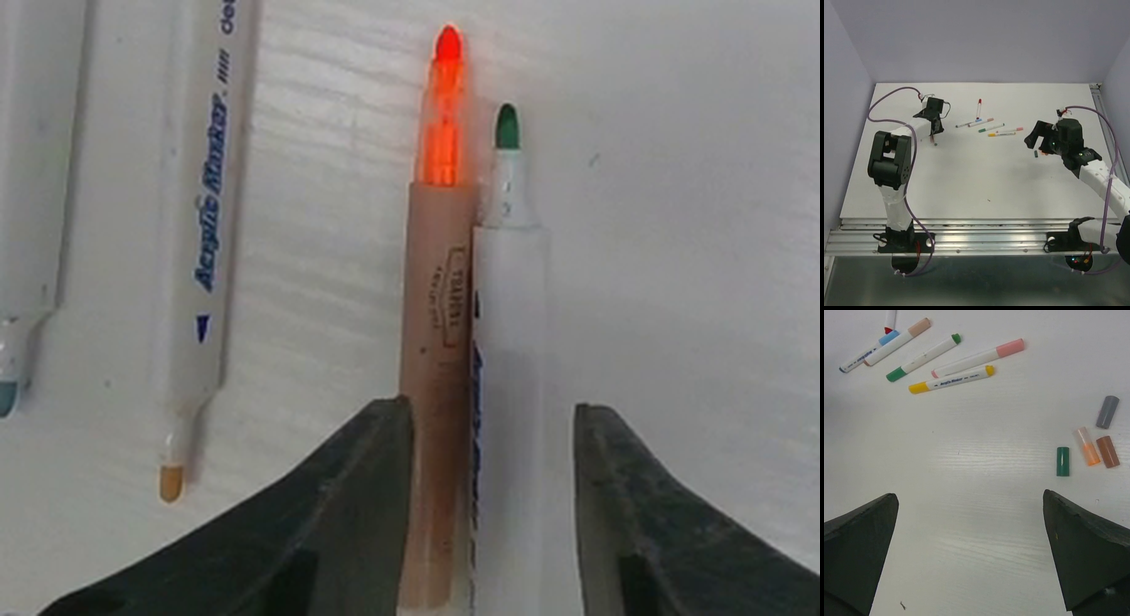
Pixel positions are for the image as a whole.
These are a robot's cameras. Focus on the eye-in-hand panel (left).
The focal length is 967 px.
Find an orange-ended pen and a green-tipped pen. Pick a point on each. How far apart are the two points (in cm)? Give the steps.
Orange-ended pen: pixel (203, 178), depth ≈ 16.3 cm
Green-tipped pen: pixel (508, 449), depth ≈ 17.3 cm
Gap across the image ≈ 7.0 cm
Depth gap = 17.3 - 16.3 = 1.0 cm
Total distance = √(gap across the image² + depth gap²) = √(7.0² + 1.0²) = 7.1 cm
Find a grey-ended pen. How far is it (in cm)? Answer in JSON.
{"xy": [43, 79], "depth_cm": 16.4}
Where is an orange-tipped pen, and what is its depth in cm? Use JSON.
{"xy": [437, 376], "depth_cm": 16.6}
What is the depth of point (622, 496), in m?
0.101
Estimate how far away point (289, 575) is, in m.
0.081
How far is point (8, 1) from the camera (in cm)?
16.1
